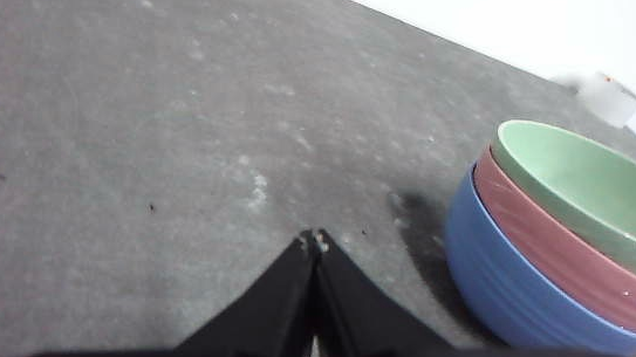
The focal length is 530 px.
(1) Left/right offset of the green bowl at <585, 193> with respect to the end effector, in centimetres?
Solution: 20.1 centimetres right
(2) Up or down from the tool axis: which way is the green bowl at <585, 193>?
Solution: Down
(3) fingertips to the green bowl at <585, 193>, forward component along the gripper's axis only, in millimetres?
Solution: Roughly 243 millimetres
